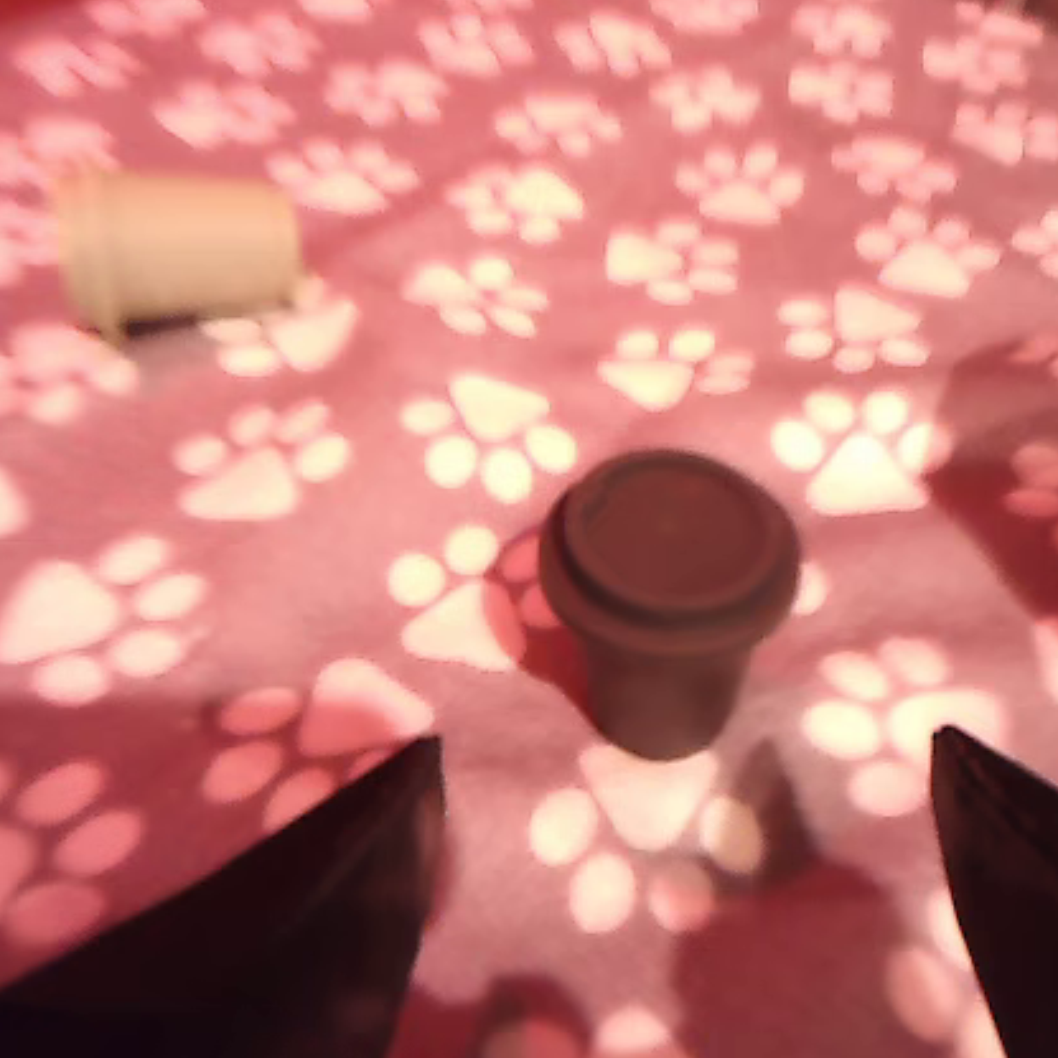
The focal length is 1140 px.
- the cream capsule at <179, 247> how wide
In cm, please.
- 2.9 centimeters
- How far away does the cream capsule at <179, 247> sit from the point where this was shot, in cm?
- 22.5 centimeters
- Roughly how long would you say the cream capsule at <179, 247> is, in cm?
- 4.5 centimeters
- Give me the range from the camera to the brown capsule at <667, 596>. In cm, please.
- 14.5 centimeters
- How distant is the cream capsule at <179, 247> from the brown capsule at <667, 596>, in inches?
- 5.4 inches
